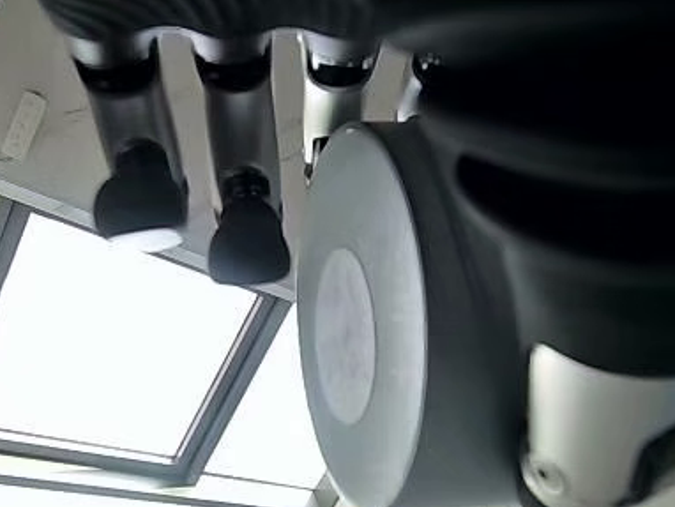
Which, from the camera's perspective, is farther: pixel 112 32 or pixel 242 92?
pixel 242 92

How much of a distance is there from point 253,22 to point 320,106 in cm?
5.5

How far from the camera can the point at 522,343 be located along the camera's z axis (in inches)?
2.98

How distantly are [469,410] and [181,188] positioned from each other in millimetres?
87

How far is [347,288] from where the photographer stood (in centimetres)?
10.6

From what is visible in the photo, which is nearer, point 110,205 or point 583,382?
point 583,382

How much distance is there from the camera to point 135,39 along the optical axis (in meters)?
0.101

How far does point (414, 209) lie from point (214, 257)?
0.234 feet

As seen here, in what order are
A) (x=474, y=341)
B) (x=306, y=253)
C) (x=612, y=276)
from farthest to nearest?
(x=306, y=253), (x=474, y=341), (x=612, y=276)

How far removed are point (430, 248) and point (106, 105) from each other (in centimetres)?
8.1

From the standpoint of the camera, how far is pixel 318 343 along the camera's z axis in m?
0.120

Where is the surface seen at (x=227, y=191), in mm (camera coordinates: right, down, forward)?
(-29, -16, 146)

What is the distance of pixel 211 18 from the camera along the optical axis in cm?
8.4

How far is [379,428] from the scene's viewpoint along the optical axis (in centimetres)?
9.5

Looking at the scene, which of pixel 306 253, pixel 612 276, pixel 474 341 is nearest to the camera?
pixel 612 276

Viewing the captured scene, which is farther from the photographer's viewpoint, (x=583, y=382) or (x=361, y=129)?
(x=361, y=129)

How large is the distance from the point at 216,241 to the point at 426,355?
7.8 centimetres

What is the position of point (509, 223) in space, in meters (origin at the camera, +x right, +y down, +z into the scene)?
(0.019, -0.003, 0.061)

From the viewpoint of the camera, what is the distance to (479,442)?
0.084 meters

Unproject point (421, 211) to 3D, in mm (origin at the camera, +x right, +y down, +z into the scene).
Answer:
(12, -6, 83)

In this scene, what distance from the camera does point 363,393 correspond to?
0.100 metres

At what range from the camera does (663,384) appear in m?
0.063
